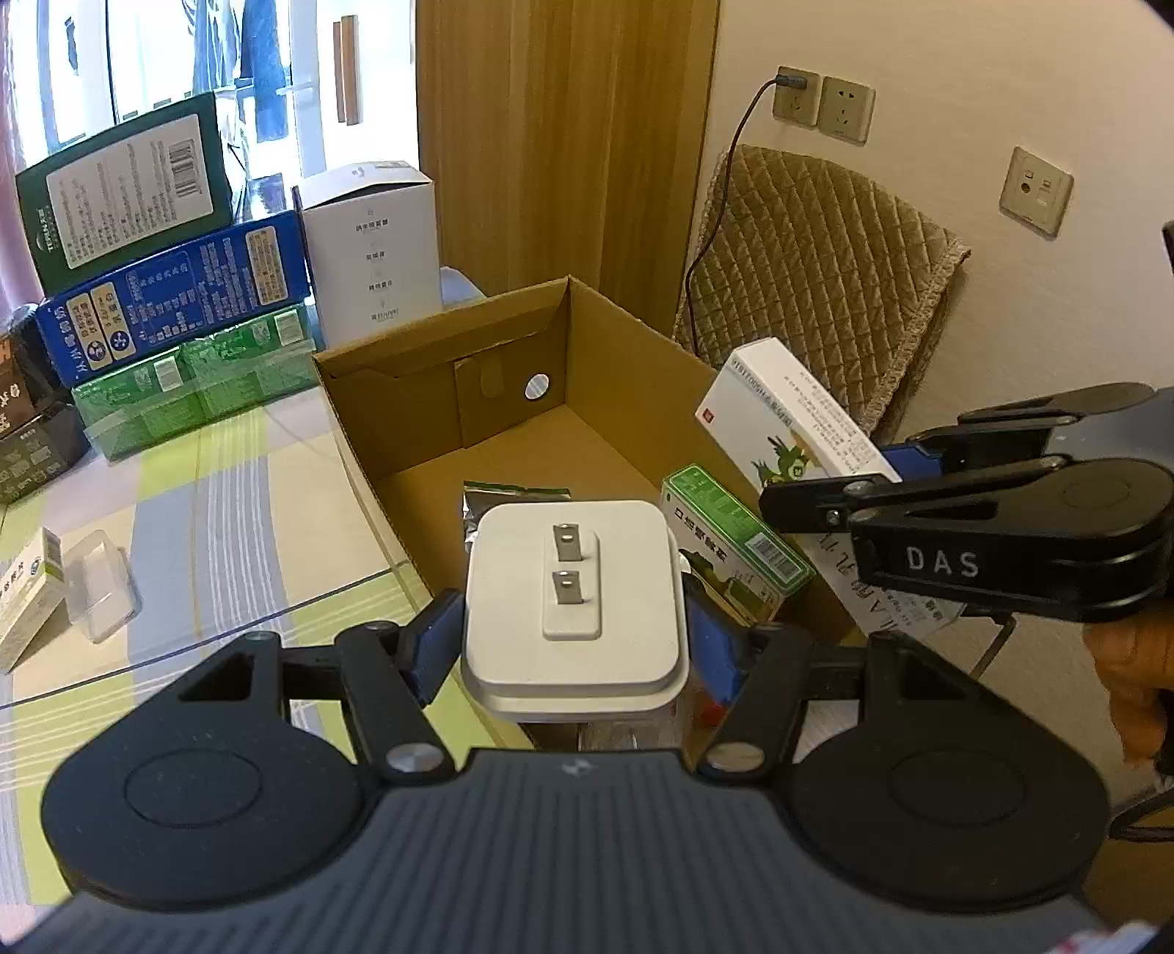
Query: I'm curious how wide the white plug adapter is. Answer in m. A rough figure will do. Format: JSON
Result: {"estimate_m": 0.06}
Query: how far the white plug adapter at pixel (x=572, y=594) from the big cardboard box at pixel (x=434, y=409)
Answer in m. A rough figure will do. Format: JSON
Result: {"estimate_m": 0.31}
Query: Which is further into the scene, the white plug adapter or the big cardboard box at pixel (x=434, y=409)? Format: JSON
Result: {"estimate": "big cardboard box"}
